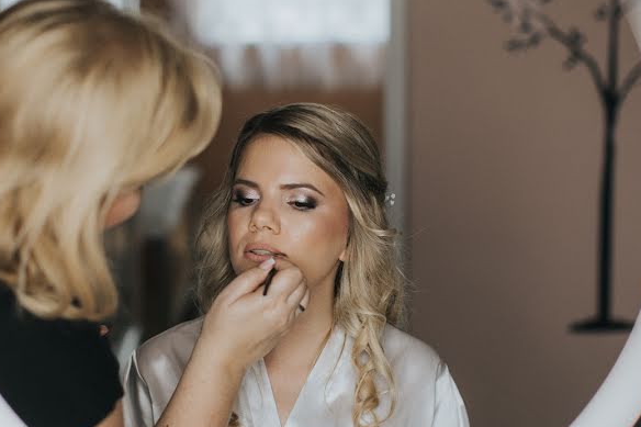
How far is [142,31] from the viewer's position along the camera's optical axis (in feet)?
2.00

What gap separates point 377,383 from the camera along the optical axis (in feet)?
2.55

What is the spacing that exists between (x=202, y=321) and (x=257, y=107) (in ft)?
0.66

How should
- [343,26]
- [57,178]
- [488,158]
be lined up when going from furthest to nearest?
[343,26]
[488,158]
[57,178]

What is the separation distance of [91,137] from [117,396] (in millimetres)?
186

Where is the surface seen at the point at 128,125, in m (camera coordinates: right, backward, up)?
(-0.13, -0.60, 0.06)

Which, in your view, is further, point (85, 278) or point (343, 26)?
point (343, 26)

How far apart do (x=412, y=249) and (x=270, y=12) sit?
194cm

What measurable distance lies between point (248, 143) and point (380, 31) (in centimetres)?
188

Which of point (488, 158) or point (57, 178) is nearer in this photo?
point (57, 178)

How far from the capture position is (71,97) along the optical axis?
0.59 metres

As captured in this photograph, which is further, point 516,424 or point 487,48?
point 487,48

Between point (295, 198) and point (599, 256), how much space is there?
1.09 meters

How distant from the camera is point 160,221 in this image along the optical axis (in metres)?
1.56

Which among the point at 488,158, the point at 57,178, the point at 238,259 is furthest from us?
the point at 488,158

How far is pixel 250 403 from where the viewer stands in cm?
75

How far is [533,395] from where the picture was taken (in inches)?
57.1

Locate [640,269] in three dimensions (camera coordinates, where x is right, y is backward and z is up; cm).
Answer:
(59, -165, -10)

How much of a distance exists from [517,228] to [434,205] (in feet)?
0.53

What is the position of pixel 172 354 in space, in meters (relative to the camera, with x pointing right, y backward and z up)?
(-0.13, -0.76, -0.12)

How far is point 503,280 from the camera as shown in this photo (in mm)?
1627

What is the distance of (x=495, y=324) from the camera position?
152cm

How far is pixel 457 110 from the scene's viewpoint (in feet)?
5.48
